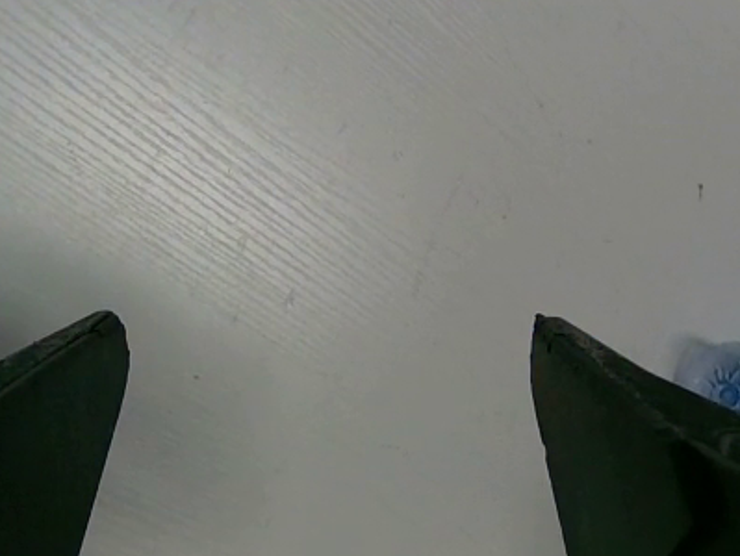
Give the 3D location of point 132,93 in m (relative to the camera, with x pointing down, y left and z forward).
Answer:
(-0.073, 0.094, 0.282)

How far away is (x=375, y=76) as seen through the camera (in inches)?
12.91

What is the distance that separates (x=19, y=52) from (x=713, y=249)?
1.253ft

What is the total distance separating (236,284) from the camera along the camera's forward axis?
308 millimetres

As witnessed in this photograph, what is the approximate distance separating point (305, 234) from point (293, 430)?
0.088 meters

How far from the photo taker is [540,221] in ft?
1.236

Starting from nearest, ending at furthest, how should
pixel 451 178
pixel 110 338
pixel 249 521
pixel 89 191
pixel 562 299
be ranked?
pixel 110 338
pixel 89 191
pixel 249 521
pixel 451 178
pixel 562 299

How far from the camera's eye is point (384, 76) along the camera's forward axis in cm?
33.0

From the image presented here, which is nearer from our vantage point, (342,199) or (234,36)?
(234,36)

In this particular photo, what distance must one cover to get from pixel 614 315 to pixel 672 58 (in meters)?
0.149

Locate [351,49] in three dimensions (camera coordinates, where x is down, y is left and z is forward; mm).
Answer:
(-102, 8, 322)

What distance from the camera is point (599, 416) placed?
109 millimetres

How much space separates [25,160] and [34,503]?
0.640 feet

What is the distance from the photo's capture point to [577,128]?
1.253ft

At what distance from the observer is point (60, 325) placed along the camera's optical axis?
0.279 meters

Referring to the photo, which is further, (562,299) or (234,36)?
(562,299)

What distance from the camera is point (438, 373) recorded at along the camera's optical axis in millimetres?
358

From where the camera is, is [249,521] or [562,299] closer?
[249,521]

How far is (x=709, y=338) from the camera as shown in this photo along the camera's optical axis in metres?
0.441

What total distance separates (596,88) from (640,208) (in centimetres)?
7.3

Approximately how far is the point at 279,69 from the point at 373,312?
0.117m

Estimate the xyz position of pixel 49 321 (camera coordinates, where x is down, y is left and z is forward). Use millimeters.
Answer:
(17, 123, 277)

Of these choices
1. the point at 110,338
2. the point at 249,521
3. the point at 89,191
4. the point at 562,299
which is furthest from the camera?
the point at 562,299
